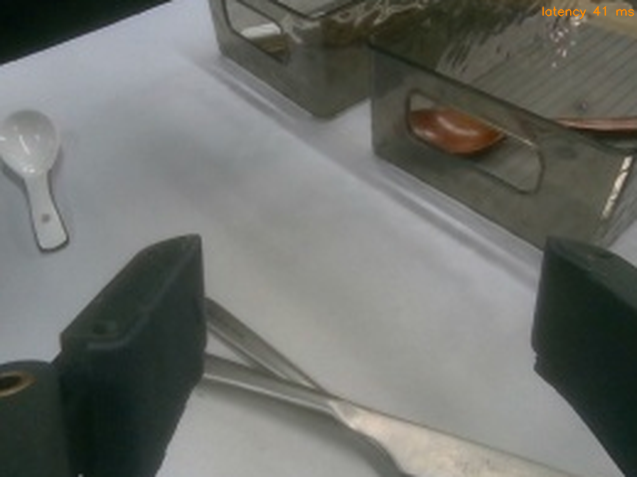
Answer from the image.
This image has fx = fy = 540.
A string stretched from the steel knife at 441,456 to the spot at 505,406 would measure 1.7 inches.
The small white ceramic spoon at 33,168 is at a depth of 14.4 inches.
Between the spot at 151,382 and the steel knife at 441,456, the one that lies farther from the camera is the steel knife at 441,456.
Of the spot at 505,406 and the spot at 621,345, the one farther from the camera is the spot at 505,406.
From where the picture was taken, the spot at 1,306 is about 11.4 inches away.
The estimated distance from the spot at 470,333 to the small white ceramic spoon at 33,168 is 12.1 inches.
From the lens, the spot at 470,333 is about 9.8 inches away.
